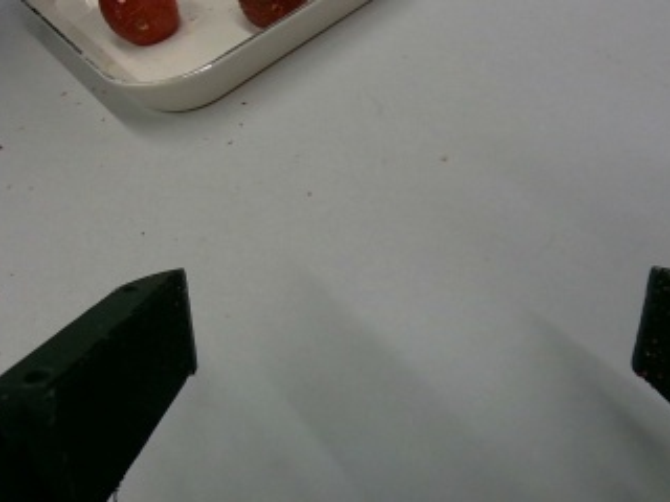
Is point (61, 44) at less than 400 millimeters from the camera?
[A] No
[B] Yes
[B] Yes
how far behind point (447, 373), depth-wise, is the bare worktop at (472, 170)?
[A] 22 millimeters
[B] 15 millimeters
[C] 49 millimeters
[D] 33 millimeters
[D] 33 millimeters
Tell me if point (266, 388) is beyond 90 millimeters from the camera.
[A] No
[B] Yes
[B] Yes
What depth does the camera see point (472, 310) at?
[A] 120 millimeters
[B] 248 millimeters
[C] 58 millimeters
[A] 120 millimeters
